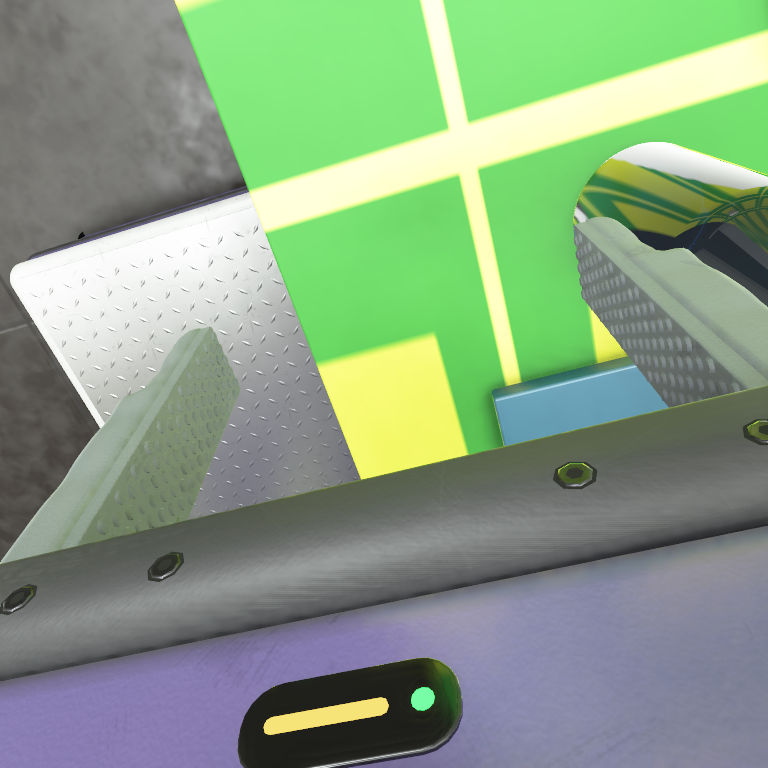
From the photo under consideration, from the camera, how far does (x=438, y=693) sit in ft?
0.160

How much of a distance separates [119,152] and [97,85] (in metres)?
0.101

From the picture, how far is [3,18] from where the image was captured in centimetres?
91.2

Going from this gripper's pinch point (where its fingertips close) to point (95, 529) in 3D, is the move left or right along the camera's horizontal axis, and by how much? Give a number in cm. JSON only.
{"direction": "left", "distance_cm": 5.6}

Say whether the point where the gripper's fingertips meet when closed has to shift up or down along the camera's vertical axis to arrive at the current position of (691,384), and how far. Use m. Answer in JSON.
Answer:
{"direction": "down", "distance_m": 0.022}

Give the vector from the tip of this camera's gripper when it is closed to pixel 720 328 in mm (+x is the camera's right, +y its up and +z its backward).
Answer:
(54, -12, 81)

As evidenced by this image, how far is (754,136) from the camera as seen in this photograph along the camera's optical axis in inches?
10.93

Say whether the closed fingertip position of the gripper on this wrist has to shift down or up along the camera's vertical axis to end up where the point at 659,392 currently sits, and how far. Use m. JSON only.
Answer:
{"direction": "down", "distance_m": 0.024}

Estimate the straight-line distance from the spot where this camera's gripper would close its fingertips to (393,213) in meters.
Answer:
0.126

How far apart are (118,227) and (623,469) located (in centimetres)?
100.6

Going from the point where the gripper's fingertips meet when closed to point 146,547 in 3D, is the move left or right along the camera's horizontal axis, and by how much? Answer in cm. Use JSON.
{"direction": "left", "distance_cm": 3.5}

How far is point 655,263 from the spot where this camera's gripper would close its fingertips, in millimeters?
77

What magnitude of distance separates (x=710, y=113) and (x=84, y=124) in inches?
39.40

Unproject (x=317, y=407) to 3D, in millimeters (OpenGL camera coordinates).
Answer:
(-113, -40, -1026)

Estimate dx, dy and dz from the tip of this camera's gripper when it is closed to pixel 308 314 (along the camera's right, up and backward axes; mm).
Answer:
(-44, 15, -135)

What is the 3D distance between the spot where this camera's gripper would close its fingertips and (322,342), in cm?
14.8

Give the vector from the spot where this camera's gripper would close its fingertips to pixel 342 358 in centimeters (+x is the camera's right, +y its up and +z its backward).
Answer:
(-2.6, -0.8, -14.8)

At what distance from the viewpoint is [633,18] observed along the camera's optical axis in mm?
255

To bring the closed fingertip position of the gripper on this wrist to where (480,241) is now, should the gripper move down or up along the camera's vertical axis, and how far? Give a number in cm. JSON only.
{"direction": "up", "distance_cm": 4.9}

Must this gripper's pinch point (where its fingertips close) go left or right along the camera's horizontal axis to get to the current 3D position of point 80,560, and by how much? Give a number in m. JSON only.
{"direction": "left", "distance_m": 0.044}
